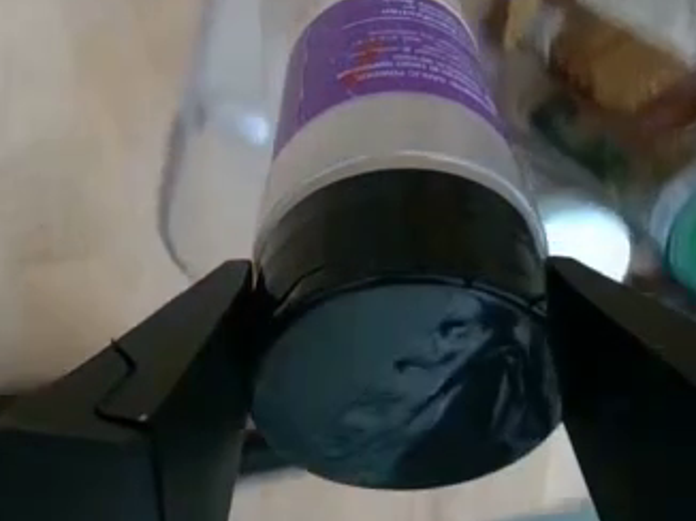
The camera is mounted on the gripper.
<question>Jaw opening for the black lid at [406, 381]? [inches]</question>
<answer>around 1.3 inches</answer>
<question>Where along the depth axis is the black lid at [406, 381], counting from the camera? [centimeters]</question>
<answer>around 8.5 centimeters</answer>
